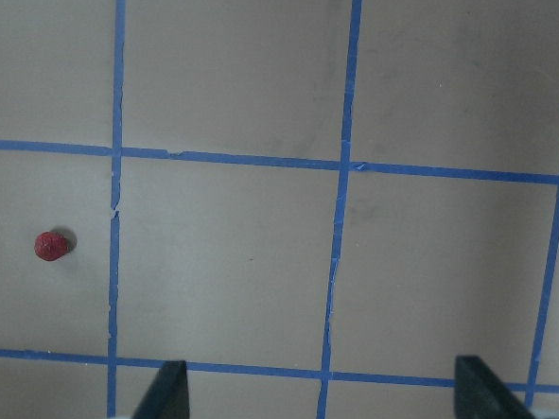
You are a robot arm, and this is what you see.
Q: Need depth of pixel 40,131 from the camera. Round it. Don't use digits.
A: Forty-seven centimetres
Q: Give me the depth of pixel 251,408. Round it. Don't use digits.
A: Fifty centimetres
Q: How far back from the lens is pixel 143,26? Round it. Don't use digits.
A: Forty-six centimetres
